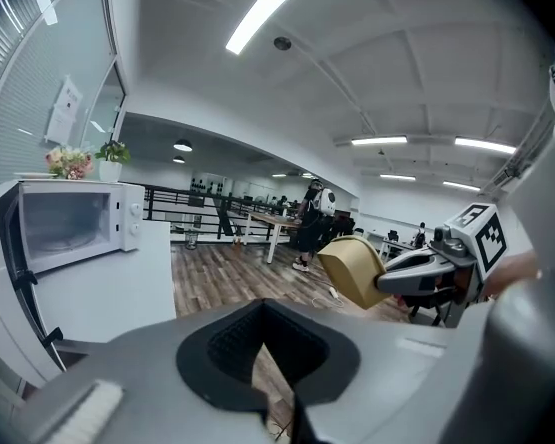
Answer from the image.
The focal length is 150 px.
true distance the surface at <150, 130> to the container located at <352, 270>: 4.97m
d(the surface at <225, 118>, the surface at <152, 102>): 1.29m
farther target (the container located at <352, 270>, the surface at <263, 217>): the surface at <263, 217>
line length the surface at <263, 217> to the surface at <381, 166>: 4.94m
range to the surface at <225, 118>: 2.35m
